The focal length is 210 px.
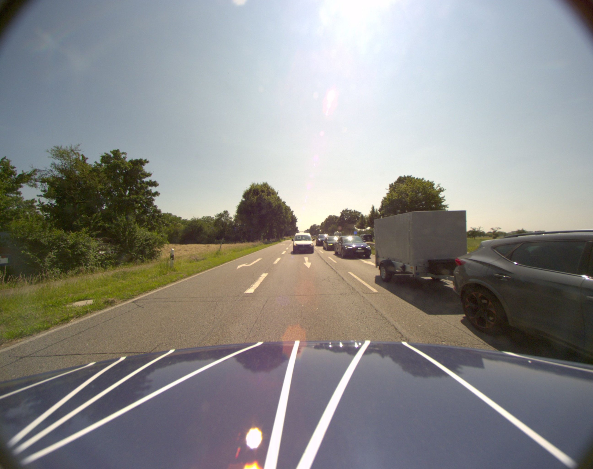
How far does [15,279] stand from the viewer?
1042 cm

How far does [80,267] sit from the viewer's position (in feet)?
42.9

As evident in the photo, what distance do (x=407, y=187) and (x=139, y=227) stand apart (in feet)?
121

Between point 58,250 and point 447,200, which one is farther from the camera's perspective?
point 447,200

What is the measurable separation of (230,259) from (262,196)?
3017 centimetres

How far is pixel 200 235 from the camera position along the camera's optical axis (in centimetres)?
6440

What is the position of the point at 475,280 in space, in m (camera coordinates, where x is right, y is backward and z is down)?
(2.75, -3.22, 0.67)

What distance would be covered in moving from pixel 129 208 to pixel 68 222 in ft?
15.1

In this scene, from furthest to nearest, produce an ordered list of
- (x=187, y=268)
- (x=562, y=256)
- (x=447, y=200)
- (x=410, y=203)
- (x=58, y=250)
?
(x=447, y=200) → (x=410, y=203) → (x=58, y=250) → (x=187, y=268) → (x=562, y=256)

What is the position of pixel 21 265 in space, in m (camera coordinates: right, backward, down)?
(-14.06, -10.62, 1.43)

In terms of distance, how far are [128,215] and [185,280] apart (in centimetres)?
1633

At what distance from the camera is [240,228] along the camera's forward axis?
217 ft

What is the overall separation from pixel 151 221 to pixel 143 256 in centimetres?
440

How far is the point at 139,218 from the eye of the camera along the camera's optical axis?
20015 millimetres

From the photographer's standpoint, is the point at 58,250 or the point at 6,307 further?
the point at 58,250

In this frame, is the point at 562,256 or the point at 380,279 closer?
the point at 562,256

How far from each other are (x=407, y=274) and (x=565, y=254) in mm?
3197

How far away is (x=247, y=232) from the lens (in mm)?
65559

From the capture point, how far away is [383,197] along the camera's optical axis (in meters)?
37.6

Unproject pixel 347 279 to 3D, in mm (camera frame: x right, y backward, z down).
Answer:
(1856, -7692, 1575)

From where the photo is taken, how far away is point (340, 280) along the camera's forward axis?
7677mm

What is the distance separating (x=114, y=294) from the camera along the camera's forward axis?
6199mm

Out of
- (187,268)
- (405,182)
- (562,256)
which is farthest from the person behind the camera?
(405,182)
